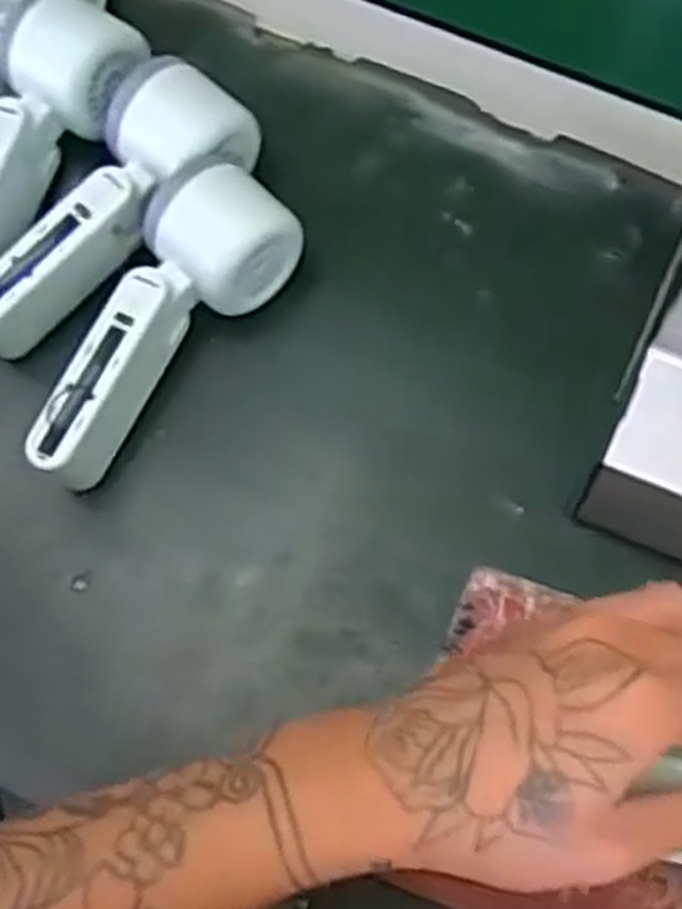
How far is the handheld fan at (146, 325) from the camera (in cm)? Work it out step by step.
Opposite edges: (270, 193), (24, 453)
True span ~ 16.6 cm
Apparent span = sqrt((270 - 24)**2 + (453 - 193)**2) = 358 px
Focal length ~ 990 px
Distance from the camera = focal length * true span / apparent span = 990 * 16.6 / 358 = 45.9 cm
